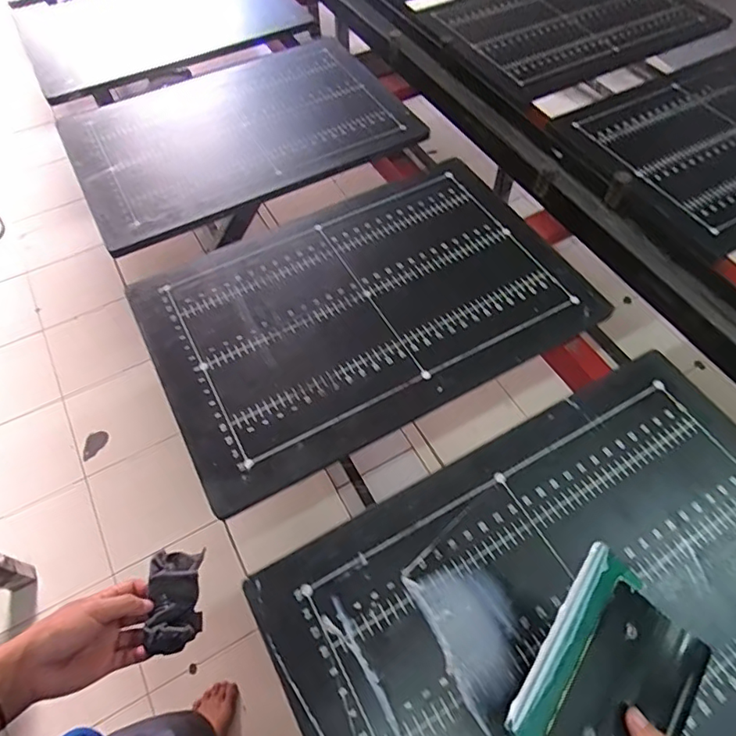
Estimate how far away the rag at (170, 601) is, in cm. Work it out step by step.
Opposite edges: (174, 551), (170, 655)
Real size ≈ 11.1 cm
Size in the image = √((174 − 170)² + (655 − 551)²) = 104 px
Focal length ≈ 530 px
Distance from the camera = focal length × real size ÷ size in the image = 530 × 11.1 ÷ 104 = 56.6 cm
